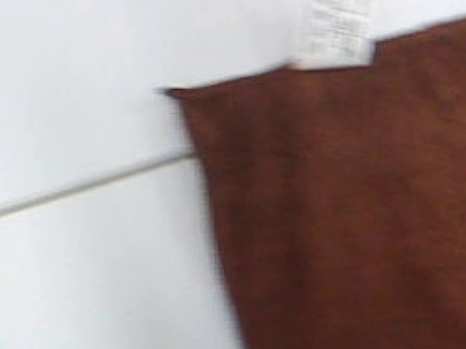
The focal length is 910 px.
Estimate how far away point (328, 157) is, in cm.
34.8
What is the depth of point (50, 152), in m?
0.35
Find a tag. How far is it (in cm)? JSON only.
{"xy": [335, 28], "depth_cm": 36.1}
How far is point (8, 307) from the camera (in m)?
0.34
